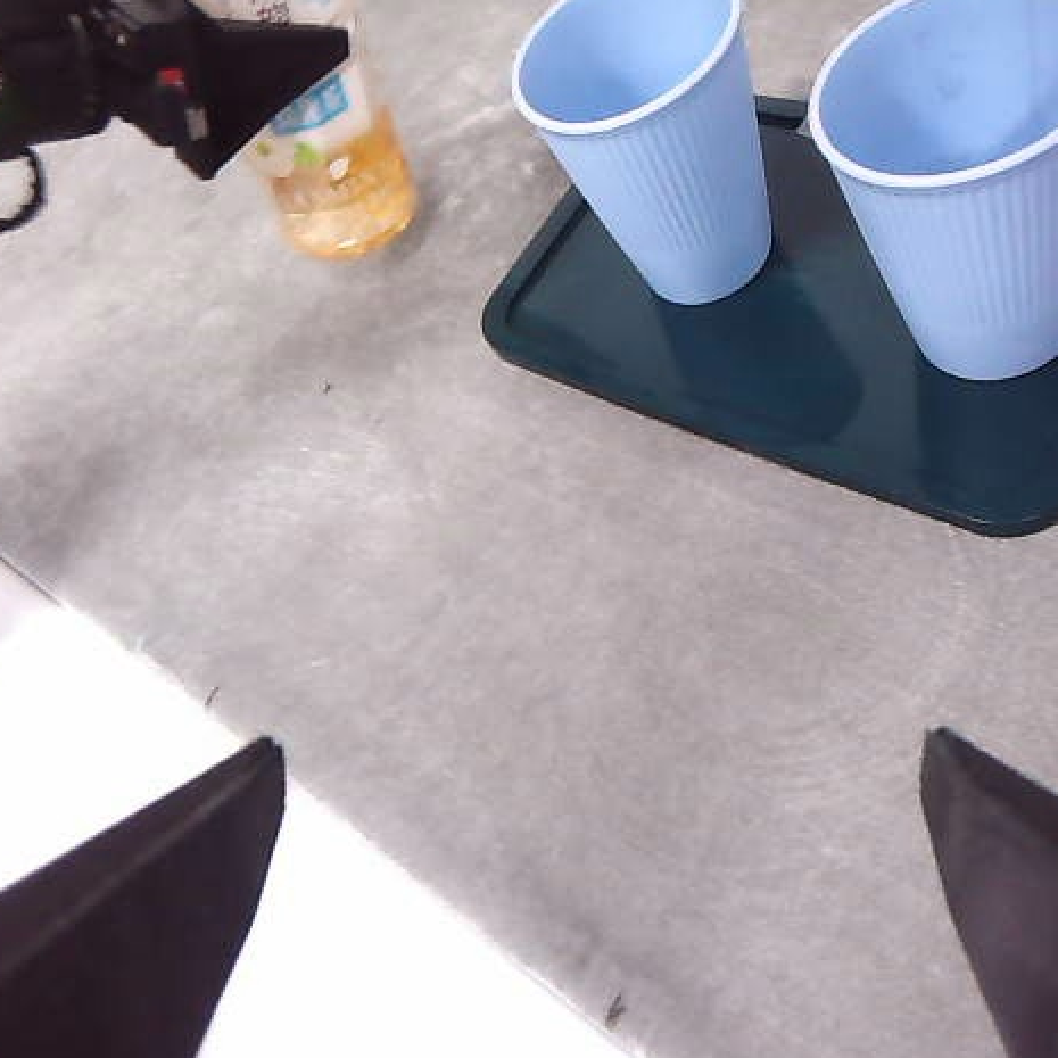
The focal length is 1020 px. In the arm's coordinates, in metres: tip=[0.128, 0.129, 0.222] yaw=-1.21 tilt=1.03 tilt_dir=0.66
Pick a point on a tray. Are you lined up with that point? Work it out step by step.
Tray: pixel (770, 365)
Going straight down, the gripper lands at: (923, 1018)
Error right in the picture ≈ -0.019 m
Error up in the picture ≈ 0.228 m
Picture right, in the arm's axes = (cos(yaw), sin(yaw)) = (cos(-1.21), sin(-1.21)) = (0.353, -0.936)
Picture up, in the arm's axes = (-sin(yaw), cos(yaw)) = (0.936, 0.353)
Move = error right · picture right + error up · picture up = -0.019 · (0.353, -0.936) + 0.228 · (0.936, 0.353) = (0.207, 0.098) m
Target = tip + move = (0.128, 0.129) + (0.207, 0.098) = (0.335, 0.227) m
Distance to move = √(0.207² + 0.098²) = 0.229 m
Lined up (within 0.02 m)? 0.229 ≥ 0.02, so no
